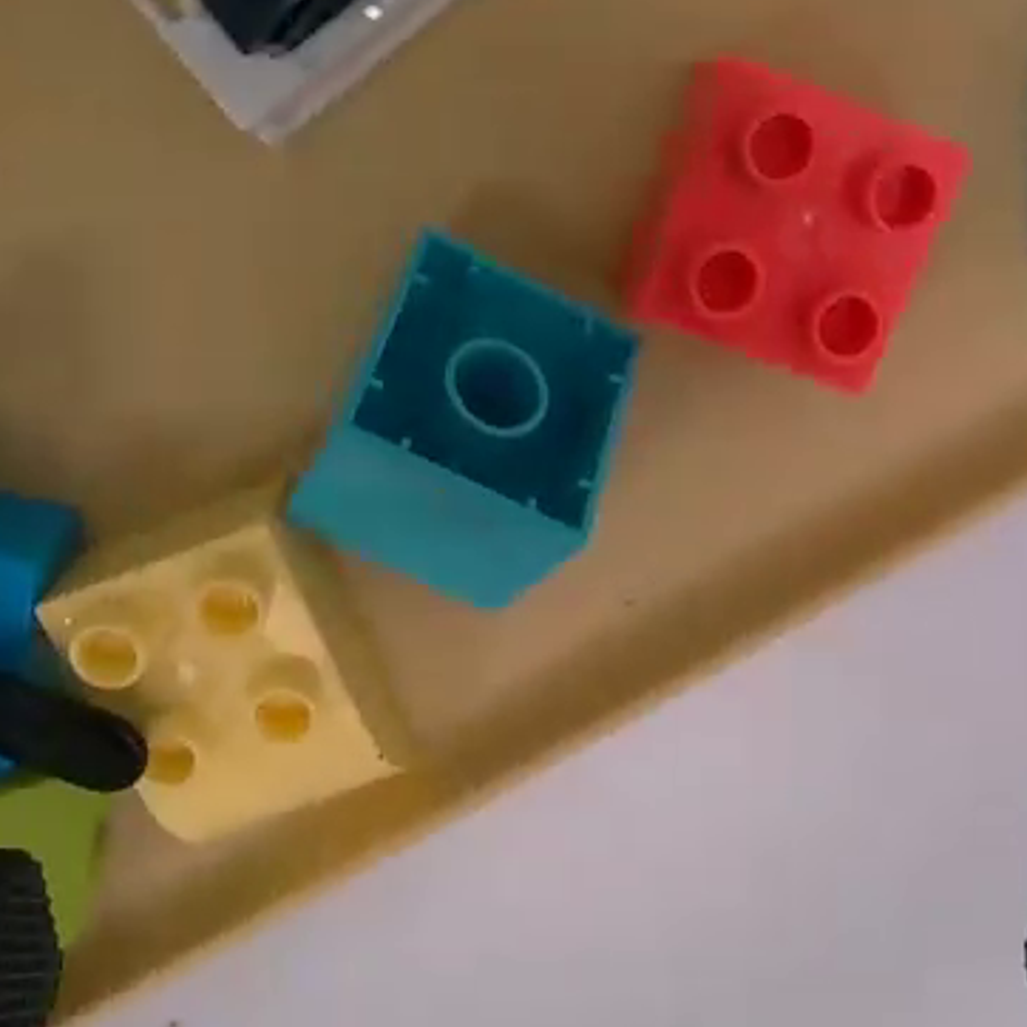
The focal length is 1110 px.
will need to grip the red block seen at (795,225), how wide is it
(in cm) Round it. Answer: 3cm.
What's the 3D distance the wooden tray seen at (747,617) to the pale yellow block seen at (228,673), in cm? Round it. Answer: 7cm.
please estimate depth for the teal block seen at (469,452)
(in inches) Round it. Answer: 5in.
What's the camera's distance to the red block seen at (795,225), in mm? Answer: 133mm.
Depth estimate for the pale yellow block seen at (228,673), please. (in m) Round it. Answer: 0.14m.
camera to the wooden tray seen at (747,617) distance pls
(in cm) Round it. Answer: 16cm.
